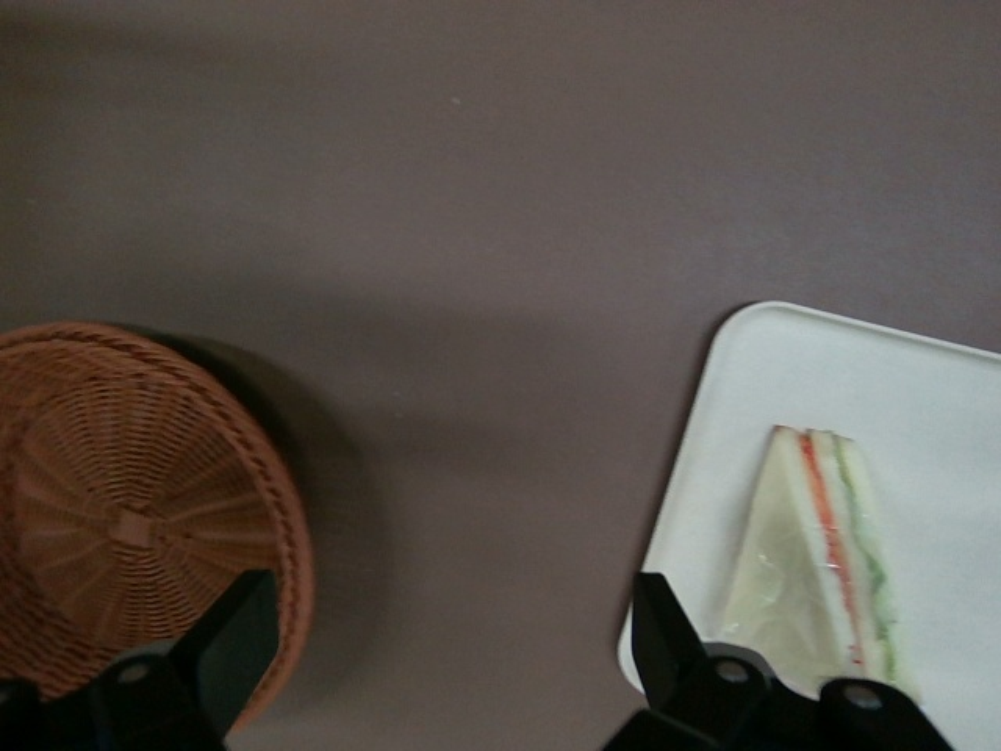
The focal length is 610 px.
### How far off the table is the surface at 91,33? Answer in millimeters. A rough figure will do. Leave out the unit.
0

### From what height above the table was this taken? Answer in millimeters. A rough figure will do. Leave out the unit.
377

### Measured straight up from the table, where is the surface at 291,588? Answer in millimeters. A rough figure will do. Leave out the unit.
58

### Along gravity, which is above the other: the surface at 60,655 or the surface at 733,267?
surface at 60,655

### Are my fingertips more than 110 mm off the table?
yes

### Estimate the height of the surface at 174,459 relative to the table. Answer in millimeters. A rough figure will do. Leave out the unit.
19

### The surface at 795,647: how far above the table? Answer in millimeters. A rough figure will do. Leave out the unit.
25

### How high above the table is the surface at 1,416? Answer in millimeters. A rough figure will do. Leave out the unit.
25

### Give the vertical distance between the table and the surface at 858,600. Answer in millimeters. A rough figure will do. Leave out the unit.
44

